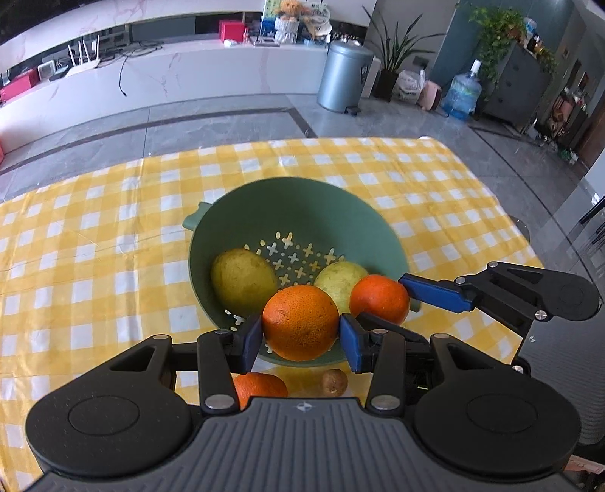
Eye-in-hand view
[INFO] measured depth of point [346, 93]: 1.4 metres.
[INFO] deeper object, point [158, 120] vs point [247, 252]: Point [158, 120].
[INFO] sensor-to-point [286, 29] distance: 1.3 metres.
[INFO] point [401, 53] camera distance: 1.5 metres.
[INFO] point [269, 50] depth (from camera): 1.2 metres.
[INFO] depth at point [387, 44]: 1.5 metres.
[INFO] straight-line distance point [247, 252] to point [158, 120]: 1.3 metres.
